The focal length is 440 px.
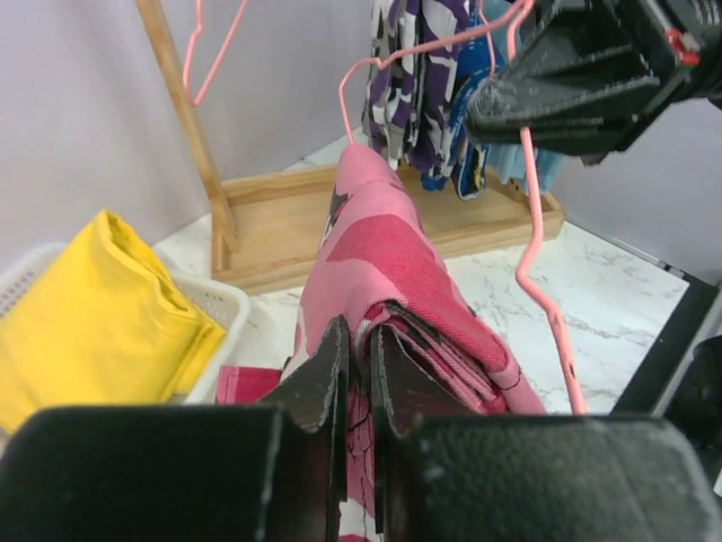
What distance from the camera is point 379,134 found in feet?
1.79

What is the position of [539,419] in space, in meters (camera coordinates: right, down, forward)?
(0.013, 0.011, 0.034)

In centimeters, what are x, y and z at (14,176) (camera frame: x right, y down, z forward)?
(-45.5, -12.4, 56.3)

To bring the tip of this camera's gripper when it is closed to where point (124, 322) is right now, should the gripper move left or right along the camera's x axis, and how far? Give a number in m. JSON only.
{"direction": "left", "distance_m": 0.272}

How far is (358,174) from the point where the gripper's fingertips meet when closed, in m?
0.11

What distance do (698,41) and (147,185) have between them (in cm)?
71.6

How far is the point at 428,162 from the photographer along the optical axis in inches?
22.90

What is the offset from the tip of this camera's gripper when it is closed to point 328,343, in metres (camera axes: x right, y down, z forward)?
(-0.009, 0.000, -0.031)

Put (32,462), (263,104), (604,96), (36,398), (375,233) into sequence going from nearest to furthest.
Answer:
(32,462) < (375,233) < (604,96) < (36,398) < (263,104)

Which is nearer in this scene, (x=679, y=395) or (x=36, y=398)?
(x=36, y=398)

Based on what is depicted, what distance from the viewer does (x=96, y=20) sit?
54.2cm

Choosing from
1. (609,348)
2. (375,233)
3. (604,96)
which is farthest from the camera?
(609,348)

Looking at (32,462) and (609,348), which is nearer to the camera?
(32,462)

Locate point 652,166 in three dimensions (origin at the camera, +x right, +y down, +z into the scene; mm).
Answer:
(453, -169, 696)

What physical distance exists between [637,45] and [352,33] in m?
0.76

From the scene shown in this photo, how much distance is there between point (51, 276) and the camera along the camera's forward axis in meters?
0.55

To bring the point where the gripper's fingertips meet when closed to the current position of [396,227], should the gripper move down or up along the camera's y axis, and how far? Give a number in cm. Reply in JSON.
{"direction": "up", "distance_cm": 3.6}

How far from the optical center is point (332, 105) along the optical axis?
2.989 ft

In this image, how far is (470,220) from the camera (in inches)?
30.85

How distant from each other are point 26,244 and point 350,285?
0.66m

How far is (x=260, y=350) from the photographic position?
2.045 ft

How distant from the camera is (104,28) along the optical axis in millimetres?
552

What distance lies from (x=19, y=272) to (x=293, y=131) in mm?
512

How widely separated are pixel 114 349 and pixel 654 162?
80.4cm

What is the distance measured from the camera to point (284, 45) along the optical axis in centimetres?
75.6

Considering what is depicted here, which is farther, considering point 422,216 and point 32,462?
point 422,216

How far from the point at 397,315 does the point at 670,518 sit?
110 mm
